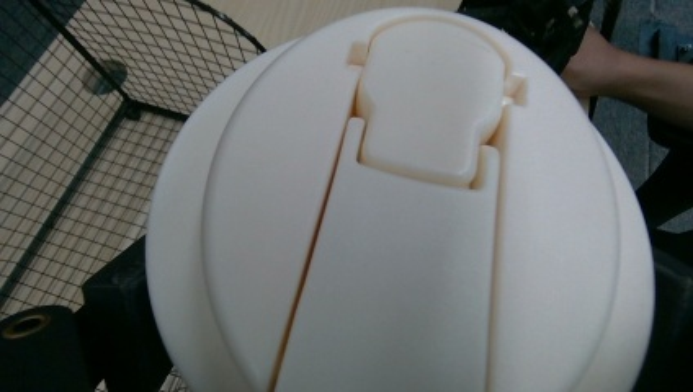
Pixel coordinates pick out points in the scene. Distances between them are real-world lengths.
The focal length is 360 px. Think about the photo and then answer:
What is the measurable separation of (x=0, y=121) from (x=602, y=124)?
4.408 feet

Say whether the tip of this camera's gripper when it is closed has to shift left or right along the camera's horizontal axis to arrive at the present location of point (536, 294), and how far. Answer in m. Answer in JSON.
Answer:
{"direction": "right", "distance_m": 0.019}

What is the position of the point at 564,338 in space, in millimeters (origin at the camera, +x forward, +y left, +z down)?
(51, -32, 21)

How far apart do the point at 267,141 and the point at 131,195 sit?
1.125 ft

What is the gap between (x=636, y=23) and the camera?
4.076ft

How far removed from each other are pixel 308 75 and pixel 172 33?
43.7 centimetres

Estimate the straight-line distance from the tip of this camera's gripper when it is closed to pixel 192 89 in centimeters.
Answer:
35.4

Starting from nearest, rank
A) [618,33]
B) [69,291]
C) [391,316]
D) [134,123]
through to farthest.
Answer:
[391,316] < [69,291] < [134,123] < [618,33]

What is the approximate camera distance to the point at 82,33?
420mm

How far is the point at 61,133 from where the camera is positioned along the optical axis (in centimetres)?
37.1

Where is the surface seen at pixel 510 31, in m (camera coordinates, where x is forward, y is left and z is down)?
(0.305, -0.142, -0.142)

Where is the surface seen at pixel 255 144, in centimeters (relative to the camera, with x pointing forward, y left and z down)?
(6.3, 1.6, -0.9)

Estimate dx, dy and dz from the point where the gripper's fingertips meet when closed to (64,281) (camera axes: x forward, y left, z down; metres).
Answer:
(0.202, 0.263, 0.069)

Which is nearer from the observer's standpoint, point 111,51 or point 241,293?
point 241,293

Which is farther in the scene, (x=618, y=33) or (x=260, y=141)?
(x=618, y=33)

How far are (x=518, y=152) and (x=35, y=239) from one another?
1.380 ft

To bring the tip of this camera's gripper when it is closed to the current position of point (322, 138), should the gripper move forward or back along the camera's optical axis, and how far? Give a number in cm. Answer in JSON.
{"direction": "back", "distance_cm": 5.0}

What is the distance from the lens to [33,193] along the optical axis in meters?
0.35

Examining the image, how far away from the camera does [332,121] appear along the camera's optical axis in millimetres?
65

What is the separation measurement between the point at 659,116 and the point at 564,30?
0.18 m

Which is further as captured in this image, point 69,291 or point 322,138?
point 69,291

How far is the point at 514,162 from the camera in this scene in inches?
2.40

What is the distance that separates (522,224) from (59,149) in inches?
17.73

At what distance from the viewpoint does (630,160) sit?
1.02 metres

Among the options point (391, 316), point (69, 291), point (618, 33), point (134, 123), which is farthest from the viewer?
point (618, 33)

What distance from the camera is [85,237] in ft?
1.08

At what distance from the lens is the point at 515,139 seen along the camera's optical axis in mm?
63
